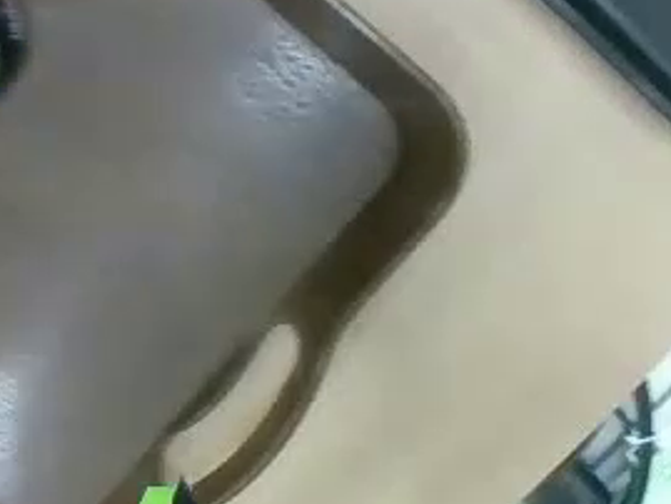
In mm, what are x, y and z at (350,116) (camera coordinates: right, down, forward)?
(5, -48, 318)

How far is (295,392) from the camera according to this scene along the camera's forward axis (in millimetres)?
321

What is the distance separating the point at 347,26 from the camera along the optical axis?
308 millimetres

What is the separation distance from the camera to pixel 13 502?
370 mm

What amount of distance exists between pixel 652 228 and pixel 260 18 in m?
0.165

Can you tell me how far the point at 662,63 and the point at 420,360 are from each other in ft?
0.477

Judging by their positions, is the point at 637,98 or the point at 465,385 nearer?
the point at 637,98

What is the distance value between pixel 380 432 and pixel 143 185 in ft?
0.443

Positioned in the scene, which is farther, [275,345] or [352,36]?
[275,345]

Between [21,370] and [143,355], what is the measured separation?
5.4cm

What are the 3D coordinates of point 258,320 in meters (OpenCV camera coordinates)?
(-0.029, 0.026, 0.341)

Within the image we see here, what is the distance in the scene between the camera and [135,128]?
0.322 meters

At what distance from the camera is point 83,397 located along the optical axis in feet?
1.160

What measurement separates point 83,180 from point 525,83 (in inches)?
6.55

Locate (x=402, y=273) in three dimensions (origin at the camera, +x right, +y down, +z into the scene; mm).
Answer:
(25, 8, 340)

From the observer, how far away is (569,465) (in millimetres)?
516

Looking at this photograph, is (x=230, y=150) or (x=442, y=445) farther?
(x=442, y=445)

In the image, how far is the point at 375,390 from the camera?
354 millimetres

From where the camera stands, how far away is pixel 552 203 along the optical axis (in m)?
0.329

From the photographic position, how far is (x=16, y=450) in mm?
363

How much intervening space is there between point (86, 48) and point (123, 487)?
0.178 m
